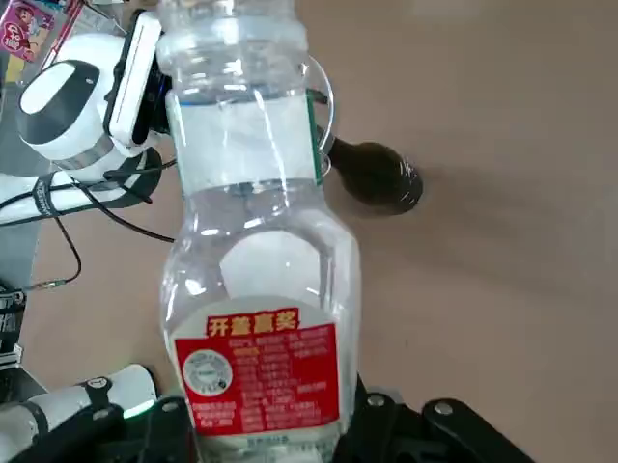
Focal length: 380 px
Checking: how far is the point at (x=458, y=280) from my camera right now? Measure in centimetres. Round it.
Approx. 57 centimetres.
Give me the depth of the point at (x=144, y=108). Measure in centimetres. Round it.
Approx. 35 centimetres.
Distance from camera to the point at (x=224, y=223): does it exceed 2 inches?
Yes.
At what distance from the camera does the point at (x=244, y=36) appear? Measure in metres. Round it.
Approx. 0.09 metres.
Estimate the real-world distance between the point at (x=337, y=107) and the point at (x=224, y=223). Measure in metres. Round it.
Approx. 0.64 metres.
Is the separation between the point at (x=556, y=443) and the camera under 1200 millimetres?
Yes.
